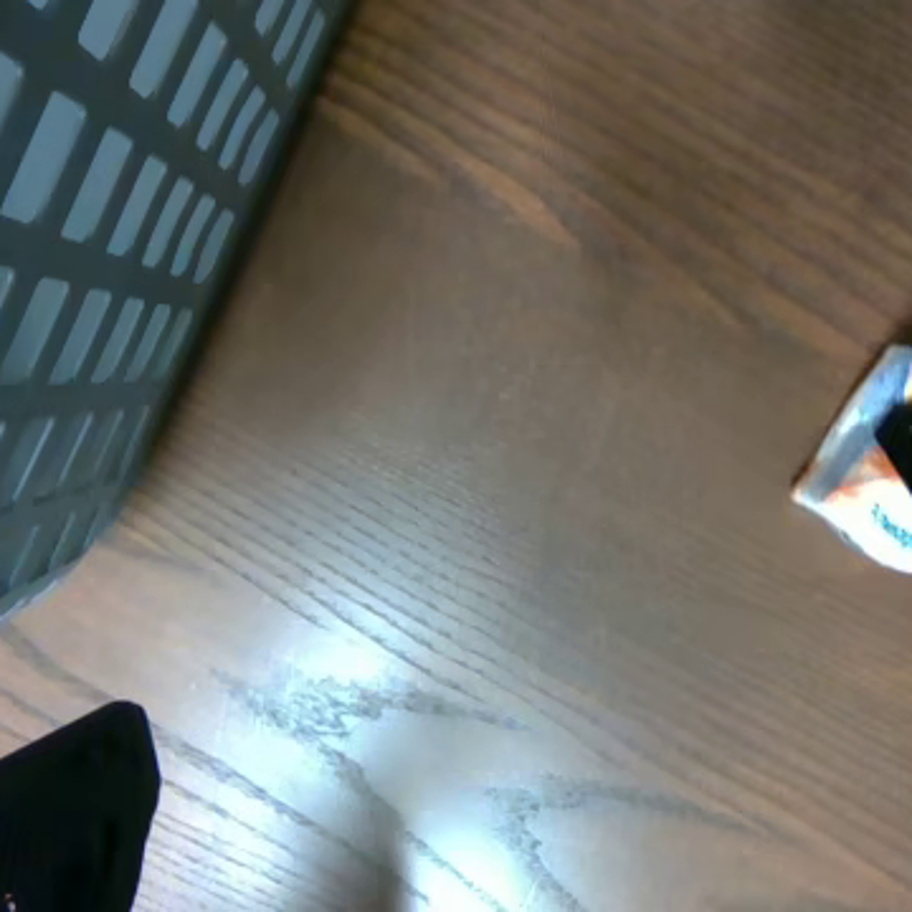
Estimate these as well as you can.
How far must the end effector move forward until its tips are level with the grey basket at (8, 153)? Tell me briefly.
3.5 inches or so.
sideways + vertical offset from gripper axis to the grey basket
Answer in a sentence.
You'd go 3.9 inches left and 2.2 inches up.
